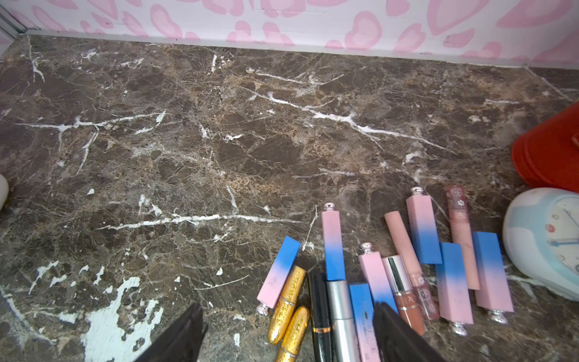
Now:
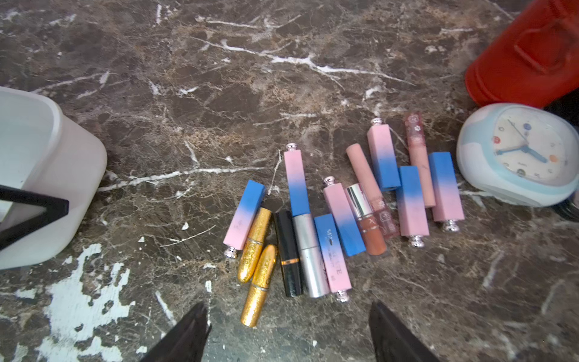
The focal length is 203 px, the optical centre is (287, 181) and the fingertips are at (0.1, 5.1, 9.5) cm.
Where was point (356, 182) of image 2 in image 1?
[393, 251]
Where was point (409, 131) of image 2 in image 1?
[451, 204]
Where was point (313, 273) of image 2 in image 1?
[346, 348]
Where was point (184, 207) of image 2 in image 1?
[220, 252]
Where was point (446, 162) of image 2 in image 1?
[493, 244]
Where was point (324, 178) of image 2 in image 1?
[361, 242]
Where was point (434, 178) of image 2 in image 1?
[479, 259]
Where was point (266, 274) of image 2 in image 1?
[297, 340]
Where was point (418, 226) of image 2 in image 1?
[461, 312]
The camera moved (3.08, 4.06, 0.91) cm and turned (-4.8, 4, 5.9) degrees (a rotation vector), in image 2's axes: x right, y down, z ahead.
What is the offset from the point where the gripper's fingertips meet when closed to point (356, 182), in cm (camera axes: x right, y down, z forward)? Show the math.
In image 1: (393, 251)
Lens distortion: small, but non-square pixels can throw off triangulation
Depth by eye ≈ 24.2 cm
Right of the camera = (x − centre x) × depth ÷ focal length = (356 − 287) × 24.2 ÷ 203 = 8.2 cm
Down from the camera = (y − centre y) × depth ÷ focal length = (182 − 181) × 24.2 ÷ 203 = 0.1 cm
Offset = (right, down, depth) − fingertips = (8.2, 0.1, 24.2) − (0.1, 5.1, 9.5) = (8.1, -5.0, 14.7) cm
Between the fingers? no
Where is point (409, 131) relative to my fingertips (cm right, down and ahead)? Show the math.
In image 1: (451, 204)
Lens distortion: small, but non-square pixels can throw off triangulation
Depth by eye ≈ 24.1 cm
Right of the camera ≈ 14.5 cm
Down from the camera ≈ -5.5 cm
Offset = (right, down, depth) − fingertips = (14.5, -5.5, 24.1) − (0.1, 5.1, 9.5) = (14.4, -10.6, 14.6) cm
Between the fingers? no
